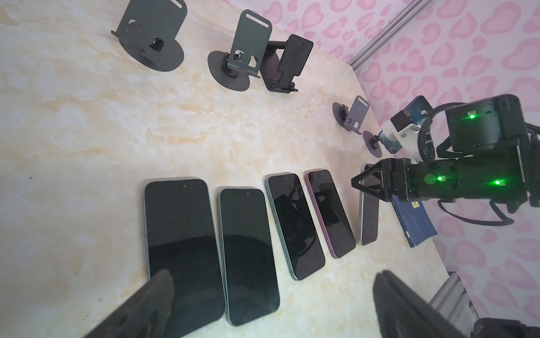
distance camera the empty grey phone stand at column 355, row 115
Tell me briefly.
It's roughly 54.7 centimetres from the lens.
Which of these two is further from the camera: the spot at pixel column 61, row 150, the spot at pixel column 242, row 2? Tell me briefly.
I'd go with the spot at pixel column 242, row 2.
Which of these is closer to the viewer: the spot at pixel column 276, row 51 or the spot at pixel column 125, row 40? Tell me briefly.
That's the spot at pixel column 125, row 40.
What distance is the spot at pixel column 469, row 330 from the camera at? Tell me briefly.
I'd say 53.5 centimetres.
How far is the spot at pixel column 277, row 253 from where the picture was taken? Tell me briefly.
30.8 centimetres or so.
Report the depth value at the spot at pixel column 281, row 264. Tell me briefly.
It's about 30.5 centimetres away.
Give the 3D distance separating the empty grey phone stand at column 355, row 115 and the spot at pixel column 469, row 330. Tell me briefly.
The distance is about 57.5 centimetres.
